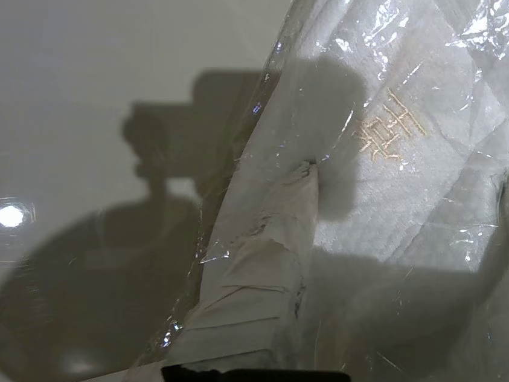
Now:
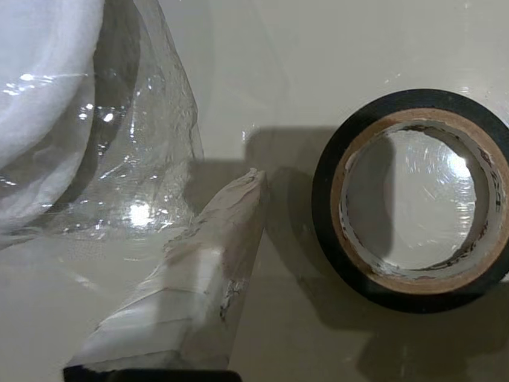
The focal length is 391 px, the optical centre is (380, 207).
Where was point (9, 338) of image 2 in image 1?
out of view
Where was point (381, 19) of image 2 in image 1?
out of view
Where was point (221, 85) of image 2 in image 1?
out of view
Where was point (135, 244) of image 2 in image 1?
out of view
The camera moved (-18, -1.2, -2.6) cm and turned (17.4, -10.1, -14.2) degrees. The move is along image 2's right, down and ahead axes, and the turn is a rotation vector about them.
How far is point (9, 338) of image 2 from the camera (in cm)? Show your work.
In image 1: out of view, so can't triangulate
Depth by eye ~ 33.2 cm
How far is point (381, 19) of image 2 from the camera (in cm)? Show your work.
In image 1: out of view, so can't triangulate
Depth by eye ~ 30.7 cm
